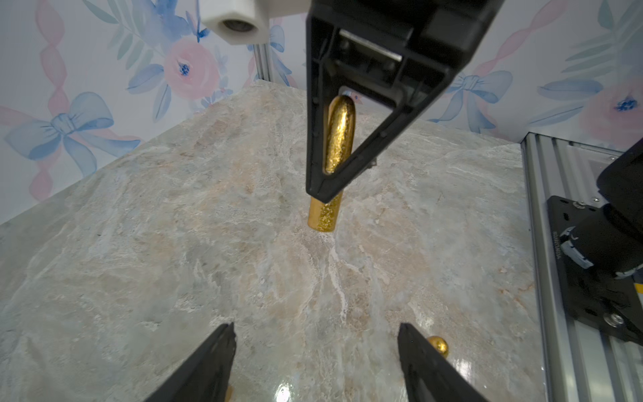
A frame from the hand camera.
Less than 0.3 m from the camera: is that where the spot at column 456, row 133 is? True or false?
False.
Depth to the spot at column 97, row 151, please.
0.435 m.
Which is nearer in depth, the spot at column 400, row 52 or the spot at column 573, row 168?
The spot at column 400, row 52.
Compare the spot at column 147, row 111 with the spot at column 166, row 212: which one is closer to the camera?
The spot at column 166, row 212.
How far back from the lens is the spot at column 451, row 243?
0.319 m.
what is distance between the spot at column 400, row 52 and the spot at column 573, row 168
0.547 m.
